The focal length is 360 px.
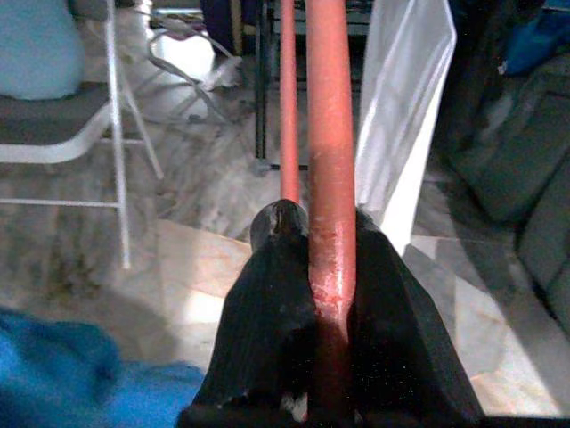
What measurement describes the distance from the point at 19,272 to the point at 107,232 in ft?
0.773

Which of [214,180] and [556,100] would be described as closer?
[556,100]

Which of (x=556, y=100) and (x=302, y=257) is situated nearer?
(x=302, y=257)

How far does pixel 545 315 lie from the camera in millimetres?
954

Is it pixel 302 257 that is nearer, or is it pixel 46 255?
pixel 302 257

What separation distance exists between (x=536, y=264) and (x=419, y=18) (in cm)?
73.0

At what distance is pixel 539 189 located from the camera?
960 millimetres

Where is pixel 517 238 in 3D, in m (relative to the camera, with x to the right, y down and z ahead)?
(0.716, 0.094, 1.105)

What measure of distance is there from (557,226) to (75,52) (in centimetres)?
124.4

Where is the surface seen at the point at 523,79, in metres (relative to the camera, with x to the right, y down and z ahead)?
(0.653, -0.350, 0.984)

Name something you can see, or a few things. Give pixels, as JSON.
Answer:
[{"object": "red hanger", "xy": [329, 177]}]

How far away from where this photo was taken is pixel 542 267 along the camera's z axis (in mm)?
943

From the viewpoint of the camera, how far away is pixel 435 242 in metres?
1.109

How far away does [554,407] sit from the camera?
2.659ft

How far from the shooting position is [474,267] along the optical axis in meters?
1.048

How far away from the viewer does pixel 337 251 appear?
6.6cm

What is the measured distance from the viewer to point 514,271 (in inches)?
41.21

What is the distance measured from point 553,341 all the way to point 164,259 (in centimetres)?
104.5
